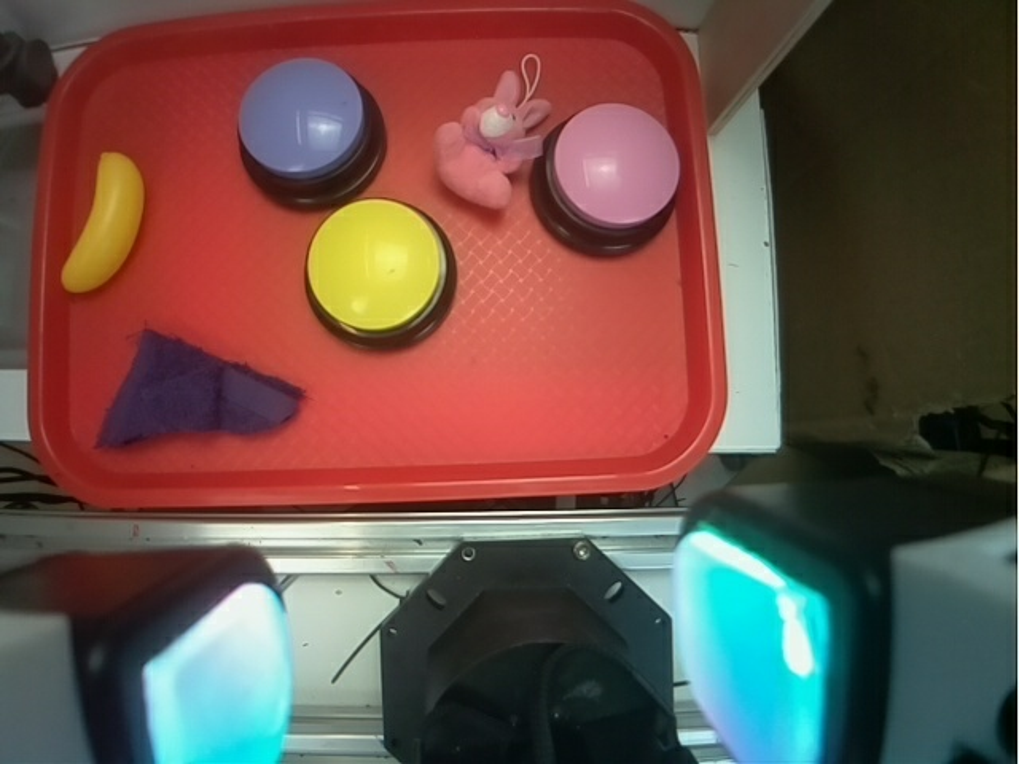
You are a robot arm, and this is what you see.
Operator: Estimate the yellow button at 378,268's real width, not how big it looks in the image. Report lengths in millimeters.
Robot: 82 mm.
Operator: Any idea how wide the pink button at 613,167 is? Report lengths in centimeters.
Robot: 7 cm.
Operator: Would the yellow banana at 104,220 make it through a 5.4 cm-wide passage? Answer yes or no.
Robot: Yes.
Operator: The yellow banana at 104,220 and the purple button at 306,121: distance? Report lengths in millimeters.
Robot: 138 mm.
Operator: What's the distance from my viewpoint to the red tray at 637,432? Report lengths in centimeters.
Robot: 32 cm.
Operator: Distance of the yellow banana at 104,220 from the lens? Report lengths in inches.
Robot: 12 in.
